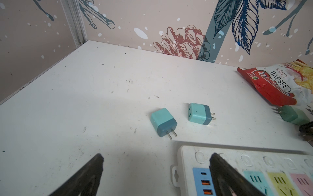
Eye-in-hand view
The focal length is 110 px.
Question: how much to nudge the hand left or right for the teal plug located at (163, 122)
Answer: right 1.8 cm

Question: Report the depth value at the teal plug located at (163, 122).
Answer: ~22.2 cm

